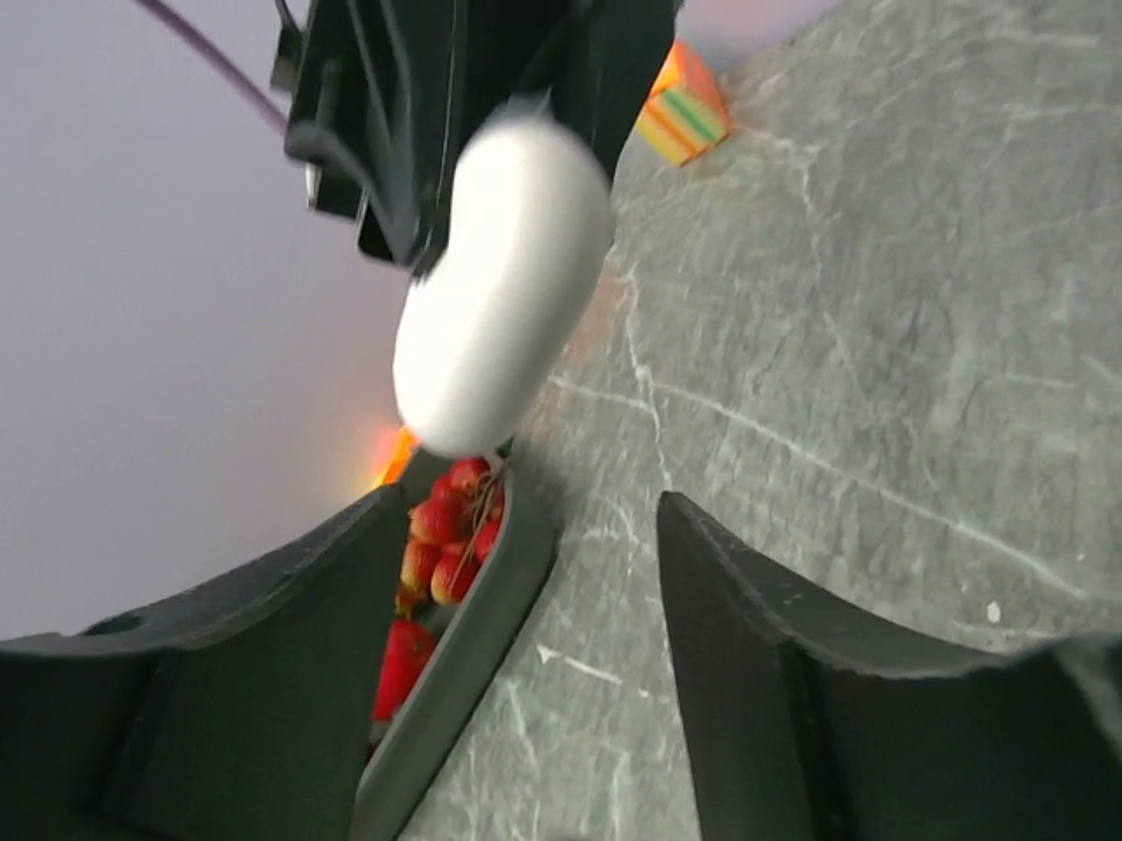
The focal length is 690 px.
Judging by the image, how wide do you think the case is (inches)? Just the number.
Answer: 1.0
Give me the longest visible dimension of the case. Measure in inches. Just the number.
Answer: 2.5
